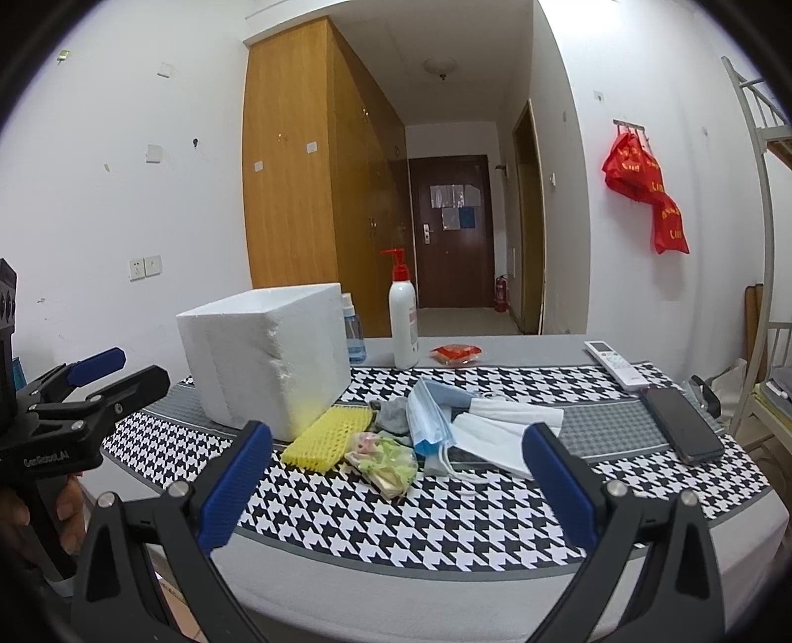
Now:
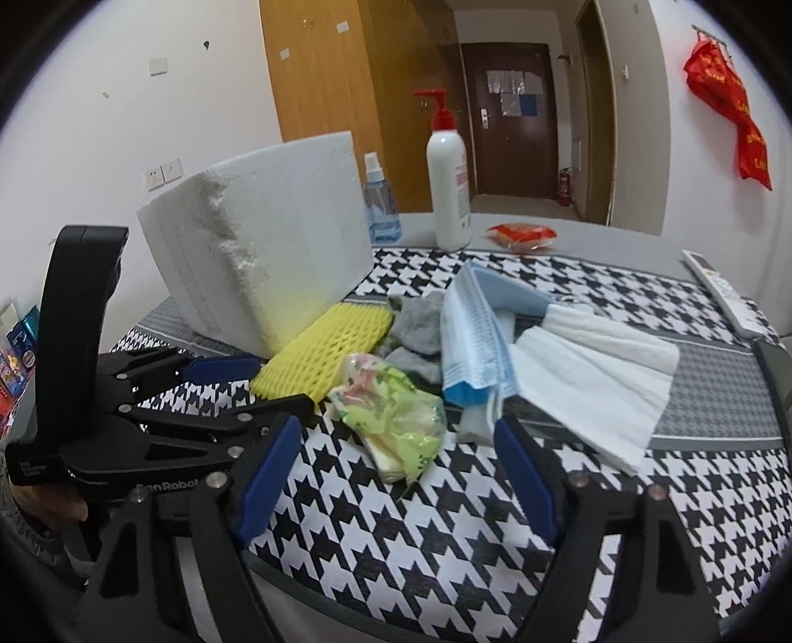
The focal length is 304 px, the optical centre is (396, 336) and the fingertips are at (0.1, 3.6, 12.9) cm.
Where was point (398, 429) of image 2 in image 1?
[394, 464]
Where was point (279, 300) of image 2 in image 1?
[301, 401]
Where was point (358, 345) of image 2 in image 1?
[356, 430]
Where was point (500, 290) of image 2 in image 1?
[441, 393]
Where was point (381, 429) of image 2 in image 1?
[384, 465]
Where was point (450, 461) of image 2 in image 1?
[422, 485]
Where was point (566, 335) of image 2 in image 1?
[484, 415]
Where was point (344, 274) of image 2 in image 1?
[334, 386]
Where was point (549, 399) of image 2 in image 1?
[475, 449]
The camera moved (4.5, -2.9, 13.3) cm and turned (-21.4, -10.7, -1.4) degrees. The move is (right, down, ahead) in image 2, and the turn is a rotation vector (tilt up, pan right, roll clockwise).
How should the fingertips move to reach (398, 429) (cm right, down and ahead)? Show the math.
Match in image 1: (394, 464)
Lens distortion: too large to triangulate
Depth by eye ≈ 13.6 cm
Right of the camera = (x - centre x) × depth / focal length = (398 - 396) × 13.6 / 304 = 0.1 cm
Down from the camera = (y - centre y) × depth / focal length = (429 - 336) × 13.6 / 304 = 4.2 cm
From the fingertips = (right, down, depth) - fingertips = (0.1, 4.2, 13.6) - (0.1, 3.6, 12.9) = (0.0, 0.6, 0.7) cm
Between the fingers? yes
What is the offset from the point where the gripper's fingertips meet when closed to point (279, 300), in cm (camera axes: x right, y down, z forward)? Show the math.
Match in image 1: (301, 401)
Lens distortion: small
Corrected for the turn = (301, 401) rotated by (21.4, 10.7, 1.4) degrees = (361, 284)
Disparity in x = 361 - 279 = 82 px
Pixels from centre = 361 - 396 = -35 px
Depth = (focal length × move right - pixels from centre × move ahead) / disparity = (304 × 4.5 - (-35) × 13.3) / 82 = (1368 - (-465.5)) / 82 = 1833.5 / 82 = 22.4 cm
Right of the camera ≈ -9.1 cm
Down from the camera ≈ -2.8 cm
From the fingertips = (right, down, depth) - fingertips = (-9.1, -2.8, 22.4) - (0.1, 3.6, 12.9) = (-9.2, -6.4, 9.5) cm
Between the fingers? no
